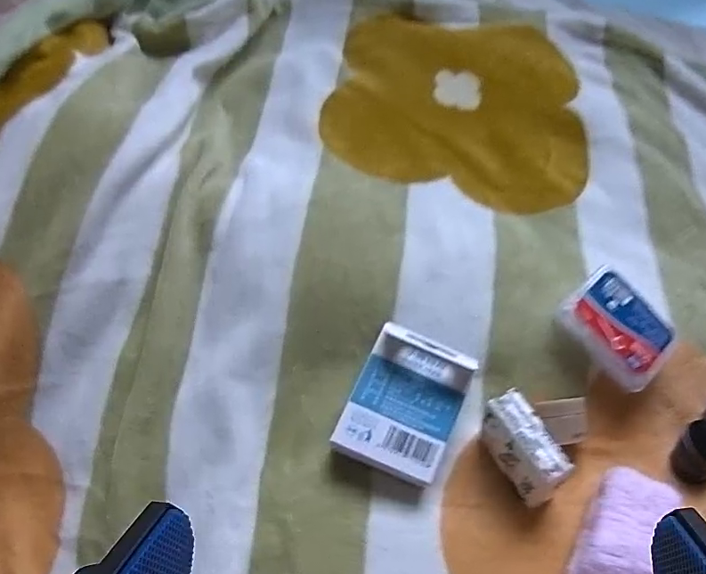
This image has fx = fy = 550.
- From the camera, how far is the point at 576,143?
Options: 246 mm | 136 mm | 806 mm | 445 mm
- 445 mm
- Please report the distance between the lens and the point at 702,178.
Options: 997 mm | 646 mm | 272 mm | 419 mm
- 419 mm
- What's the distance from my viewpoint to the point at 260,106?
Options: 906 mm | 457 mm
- 457 mm
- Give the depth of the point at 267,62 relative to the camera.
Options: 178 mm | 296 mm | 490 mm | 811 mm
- 490 mm
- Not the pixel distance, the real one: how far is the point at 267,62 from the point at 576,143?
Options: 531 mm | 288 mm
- 288 mm
